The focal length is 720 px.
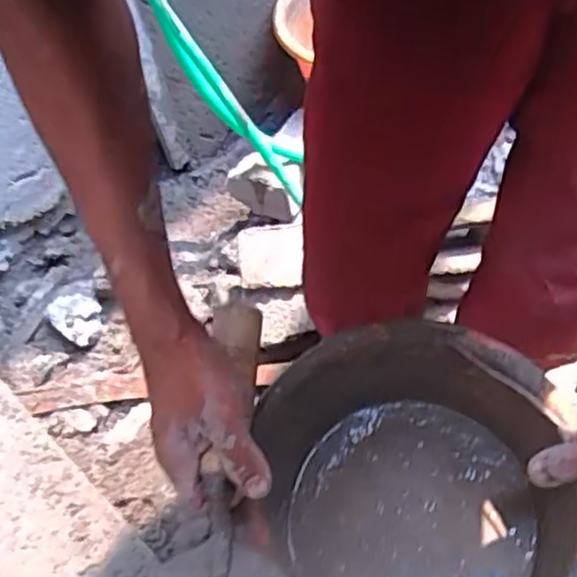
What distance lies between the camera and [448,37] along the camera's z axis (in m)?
0.51

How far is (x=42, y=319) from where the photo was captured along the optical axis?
45.48 inches

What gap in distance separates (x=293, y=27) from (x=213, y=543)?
94.7 centimetres

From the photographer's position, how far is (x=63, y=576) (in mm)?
891

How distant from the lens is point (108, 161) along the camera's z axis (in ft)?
1.38

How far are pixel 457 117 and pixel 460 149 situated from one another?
22mm

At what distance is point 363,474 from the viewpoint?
551 millimetres

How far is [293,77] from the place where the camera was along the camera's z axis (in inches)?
52.36

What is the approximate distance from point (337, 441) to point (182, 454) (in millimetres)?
174

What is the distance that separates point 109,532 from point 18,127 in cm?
56.0

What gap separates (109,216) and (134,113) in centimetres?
6.4

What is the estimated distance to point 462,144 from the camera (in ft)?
1.70

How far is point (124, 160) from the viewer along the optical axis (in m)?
0.43

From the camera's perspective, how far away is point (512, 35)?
492mm

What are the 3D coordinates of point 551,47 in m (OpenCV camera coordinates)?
(0.172, -0.155, 0.482)

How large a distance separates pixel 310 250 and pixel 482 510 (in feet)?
0.82

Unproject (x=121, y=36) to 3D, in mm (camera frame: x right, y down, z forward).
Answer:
(-95, -141, 439)

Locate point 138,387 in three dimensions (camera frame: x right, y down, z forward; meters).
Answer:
(-0.219, 0.150, 1.061)
